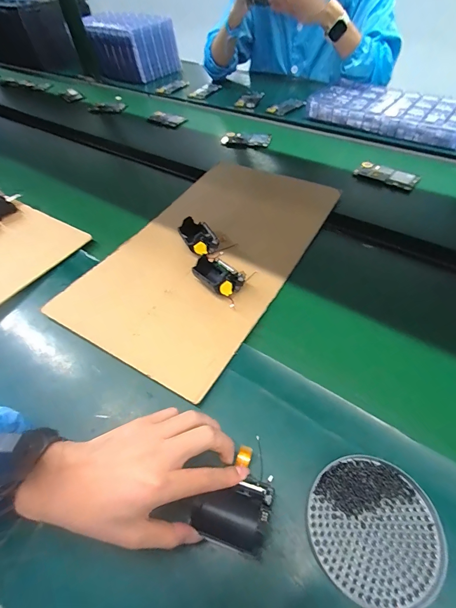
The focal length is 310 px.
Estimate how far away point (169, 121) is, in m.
0.943
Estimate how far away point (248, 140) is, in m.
0.808
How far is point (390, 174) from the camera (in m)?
0.667
